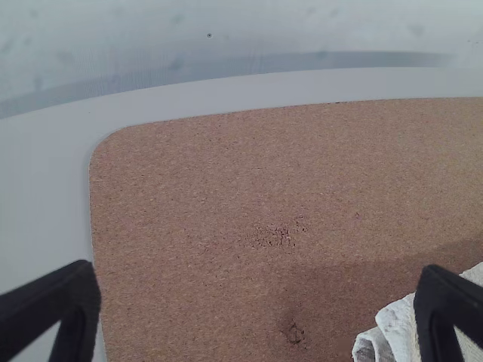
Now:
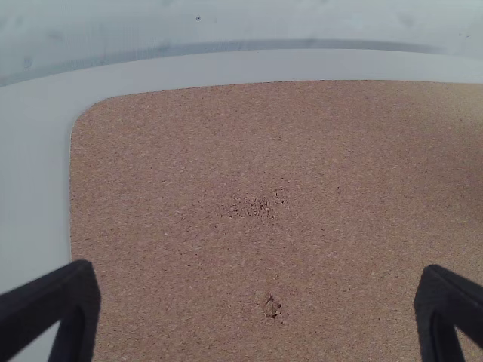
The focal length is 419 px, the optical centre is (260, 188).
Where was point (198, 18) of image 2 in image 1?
[209, 35]
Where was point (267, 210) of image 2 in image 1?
[288, 239]
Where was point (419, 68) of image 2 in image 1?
[432, 84]
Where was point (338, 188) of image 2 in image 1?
[356, 213]
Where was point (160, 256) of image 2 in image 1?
[185, 288]
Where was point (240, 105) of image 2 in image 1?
[257, 132]
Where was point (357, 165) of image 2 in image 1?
[374, 189]
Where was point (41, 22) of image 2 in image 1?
[49, 43]
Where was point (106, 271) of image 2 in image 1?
[132, 303]
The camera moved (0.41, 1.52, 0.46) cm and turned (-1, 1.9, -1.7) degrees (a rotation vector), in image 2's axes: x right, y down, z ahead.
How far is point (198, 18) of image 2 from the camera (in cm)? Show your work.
Match in image 1: (209, 35)
Lens distortion: too large to triangulate
Depth by eye ≈ 62.2 cm
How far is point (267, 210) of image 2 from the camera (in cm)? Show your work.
Match in image 1: (288, 239)
Lens distortion: small
With the camera's turn undone = (288, 239) rotated by (1, -1.9, 1.7) degrees = (273, 232)
Parallax in y = 232 - 210 = 22 px
Pixels from centre = 232 - 188 = 44 px
Depth = (focal length · move down - pixels from centre · move ahead) / parallax = (419 · 1.52 - 44 · 0.46) / 22 = (636.88 - 20.24) / 22 = 616.64 / 22 = 28.0 cm
